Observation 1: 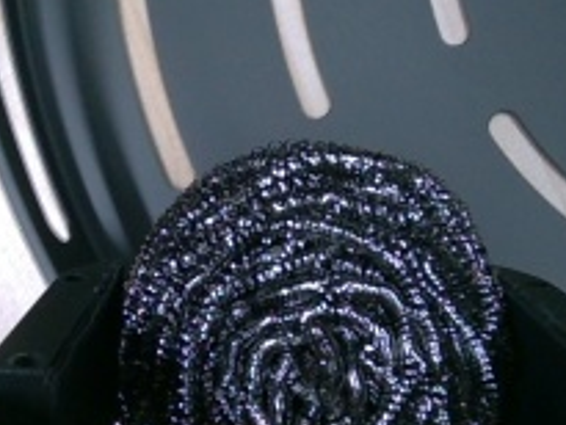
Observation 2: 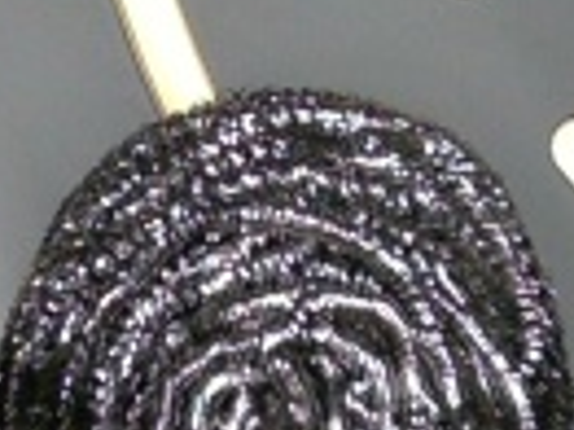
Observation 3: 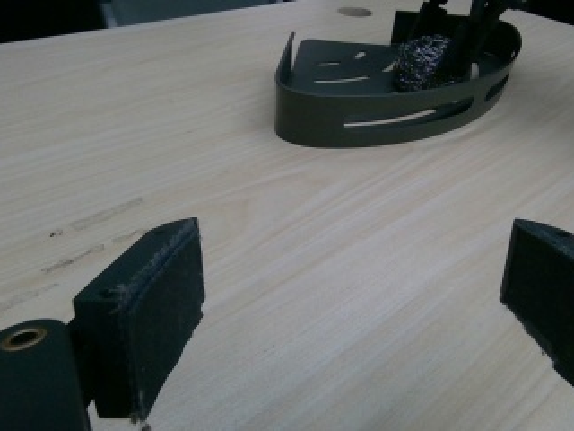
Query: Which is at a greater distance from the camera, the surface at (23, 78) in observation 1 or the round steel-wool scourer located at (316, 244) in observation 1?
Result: My answer is the surface at (23, 78) in observation 1.
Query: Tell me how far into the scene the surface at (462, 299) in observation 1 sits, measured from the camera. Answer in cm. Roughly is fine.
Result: 7 centimeters or so.
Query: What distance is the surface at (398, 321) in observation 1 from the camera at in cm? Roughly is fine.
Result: The camera is 7 centimeters from the surface at (398, 321) in observation 1.
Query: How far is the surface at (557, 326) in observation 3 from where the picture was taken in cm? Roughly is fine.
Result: I'd say 8 centimeters.
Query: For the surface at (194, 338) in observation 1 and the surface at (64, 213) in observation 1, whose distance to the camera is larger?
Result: The surface at (64, 213) in observation 1 lies farther out.
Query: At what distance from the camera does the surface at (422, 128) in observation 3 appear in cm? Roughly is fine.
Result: 29 centimeters from the camera.
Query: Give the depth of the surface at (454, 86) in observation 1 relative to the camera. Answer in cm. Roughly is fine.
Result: About 16 centimeters.
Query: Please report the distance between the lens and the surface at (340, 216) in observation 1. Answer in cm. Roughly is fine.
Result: Looks like 7 centimeters.
